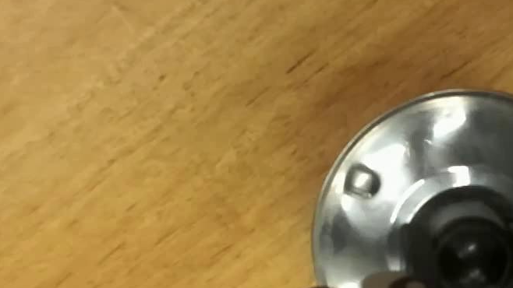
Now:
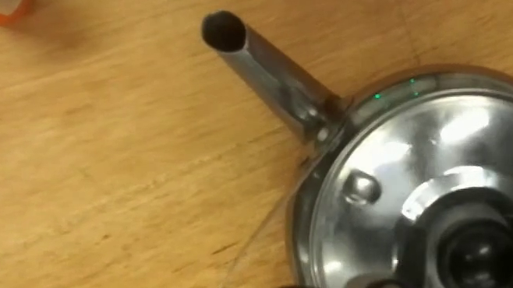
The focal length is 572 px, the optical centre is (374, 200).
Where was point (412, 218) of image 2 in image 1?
moved
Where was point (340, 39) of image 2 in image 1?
out of view
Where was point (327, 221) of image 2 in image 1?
moved
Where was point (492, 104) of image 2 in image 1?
moved
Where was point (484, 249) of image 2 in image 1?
moved
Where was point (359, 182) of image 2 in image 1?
moved
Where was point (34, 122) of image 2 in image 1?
out of view
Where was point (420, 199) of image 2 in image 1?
moved
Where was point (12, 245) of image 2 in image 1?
[65, 110]
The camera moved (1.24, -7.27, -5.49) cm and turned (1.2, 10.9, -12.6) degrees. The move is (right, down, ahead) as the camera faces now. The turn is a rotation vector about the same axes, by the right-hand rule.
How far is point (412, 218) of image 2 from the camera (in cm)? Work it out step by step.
In image 1: it moved, so can't triangulate
Depth by eye ≈ 17.0 cm
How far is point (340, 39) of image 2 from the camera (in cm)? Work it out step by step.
In image 1: out of view, so can't triangulate
Depth by eye ≈ 24.0 cm
